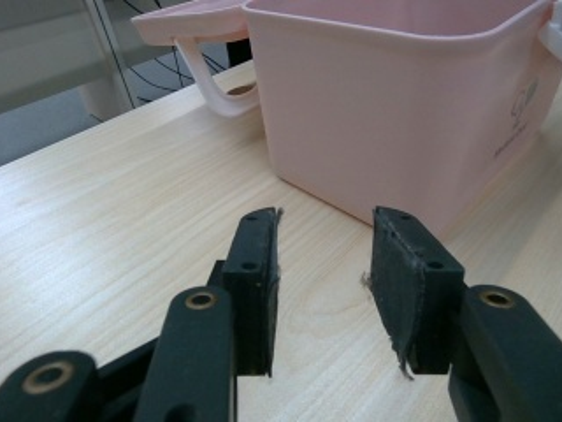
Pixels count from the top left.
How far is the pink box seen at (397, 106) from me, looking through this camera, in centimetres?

Somewhere near 18.6 centimetres.

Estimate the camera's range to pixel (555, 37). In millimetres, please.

It's 192 millimetres away.

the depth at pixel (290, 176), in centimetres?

Roughly 29.3 centimetres from the viewpoint.

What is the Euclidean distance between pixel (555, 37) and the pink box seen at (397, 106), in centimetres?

Best guess: 9.4 centimetres.

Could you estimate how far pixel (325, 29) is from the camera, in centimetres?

About 19.1 centimetres.

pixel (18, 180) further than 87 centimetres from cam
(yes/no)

No

